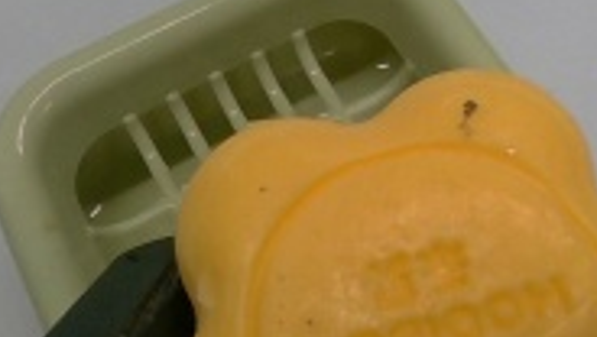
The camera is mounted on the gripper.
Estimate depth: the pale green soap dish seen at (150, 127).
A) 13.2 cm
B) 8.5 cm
A)
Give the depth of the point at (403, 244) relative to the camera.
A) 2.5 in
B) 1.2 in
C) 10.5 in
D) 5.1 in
A)
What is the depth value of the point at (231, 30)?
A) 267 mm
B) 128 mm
B)
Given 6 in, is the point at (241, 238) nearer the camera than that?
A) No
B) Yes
B)
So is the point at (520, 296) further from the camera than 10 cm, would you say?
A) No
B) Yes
A)
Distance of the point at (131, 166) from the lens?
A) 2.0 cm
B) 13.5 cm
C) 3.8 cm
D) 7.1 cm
B)
